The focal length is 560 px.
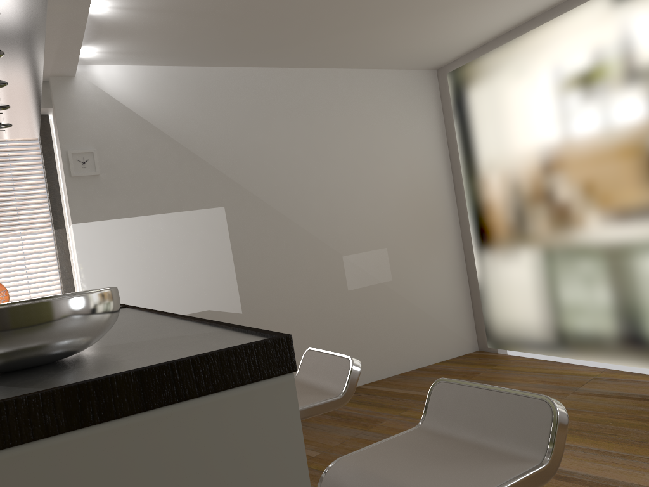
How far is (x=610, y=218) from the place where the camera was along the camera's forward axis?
4036 millimetres

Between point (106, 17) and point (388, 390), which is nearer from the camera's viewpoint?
point (106, 17)

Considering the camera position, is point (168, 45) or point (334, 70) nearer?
point (168, 45)

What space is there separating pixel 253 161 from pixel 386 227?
1358 millimetres

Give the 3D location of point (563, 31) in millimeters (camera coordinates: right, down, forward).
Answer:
(1769, -1572, 4168)

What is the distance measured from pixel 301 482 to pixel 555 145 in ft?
13.6

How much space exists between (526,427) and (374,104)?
13.8 feet

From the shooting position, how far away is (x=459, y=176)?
17.6 ft

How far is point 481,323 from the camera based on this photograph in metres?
5.37

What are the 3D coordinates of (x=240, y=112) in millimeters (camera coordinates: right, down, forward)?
(-670, -1044, 4484)

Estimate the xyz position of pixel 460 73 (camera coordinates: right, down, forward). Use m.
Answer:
(1.25, -1.55, 5.15)

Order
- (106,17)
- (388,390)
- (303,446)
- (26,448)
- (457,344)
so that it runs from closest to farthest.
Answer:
(26,448)
(303,446)
(106,17)
(388,390)
(457,344)

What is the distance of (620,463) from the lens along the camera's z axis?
2.70 meters

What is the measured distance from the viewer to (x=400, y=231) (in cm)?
512

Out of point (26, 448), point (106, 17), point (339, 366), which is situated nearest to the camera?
point (26, 448)

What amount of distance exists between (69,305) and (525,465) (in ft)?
3.06

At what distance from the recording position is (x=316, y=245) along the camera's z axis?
4.72m

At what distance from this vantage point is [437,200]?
211 inches

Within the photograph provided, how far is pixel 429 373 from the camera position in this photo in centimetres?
487

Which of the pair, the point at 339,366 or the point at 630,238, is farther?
the point at 630,238

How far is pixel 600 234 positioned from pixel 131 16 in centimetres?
351

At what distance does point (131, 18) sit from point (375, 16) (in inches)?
63.6

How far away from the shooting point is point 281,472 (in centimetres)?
79
